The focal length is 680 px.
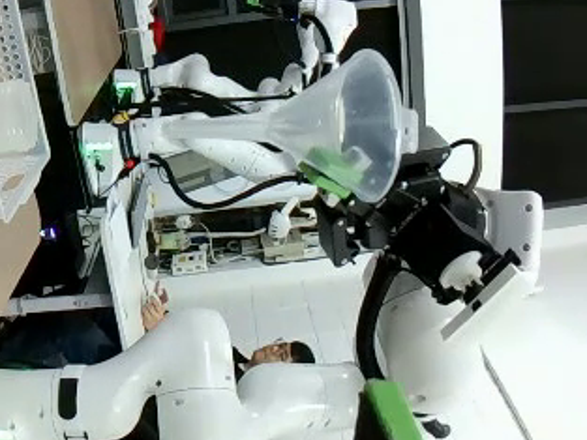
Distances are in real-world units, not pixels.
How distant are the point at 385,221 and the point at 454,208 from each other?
5.7 centimetres

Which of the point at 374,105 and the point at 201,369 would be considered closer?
the point at 374,105

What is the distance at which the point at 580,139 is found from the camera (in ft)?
16.906

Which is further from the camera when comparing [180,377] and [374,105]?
[180,377]

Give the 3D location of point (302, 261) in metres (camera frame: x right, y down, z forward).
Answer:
(0.079, 0.323, 5.345)

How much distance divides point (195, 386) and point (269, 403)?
0.099m

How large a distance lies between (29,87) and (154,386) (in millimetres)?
428

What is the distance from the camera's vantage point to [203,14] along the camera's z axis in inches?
177.30

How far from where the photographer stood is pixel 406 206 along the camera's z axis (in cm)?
50.6

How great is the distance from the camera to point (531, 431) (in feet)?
11.603

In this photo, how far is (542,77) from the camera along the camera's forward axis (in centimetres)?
489.4

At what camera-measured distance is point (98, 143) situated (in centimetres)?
192.9

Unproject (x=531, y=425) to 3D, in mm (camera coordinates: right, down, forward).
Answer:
(1379, 1143, 3586)

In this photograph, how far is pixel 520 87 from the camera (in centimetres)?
492.7

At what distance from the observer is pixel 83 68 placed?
201.4 centimetres

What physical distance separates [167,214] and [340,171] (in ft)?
9.748

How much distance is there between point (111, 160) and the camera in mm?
1966

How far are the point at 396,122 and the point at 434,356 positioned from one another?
11.40 inches

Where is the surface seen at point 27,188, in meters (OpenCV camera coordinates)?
(-0.288, -0.035, 0.697)

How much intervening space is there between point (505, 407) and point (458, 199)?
3629mm
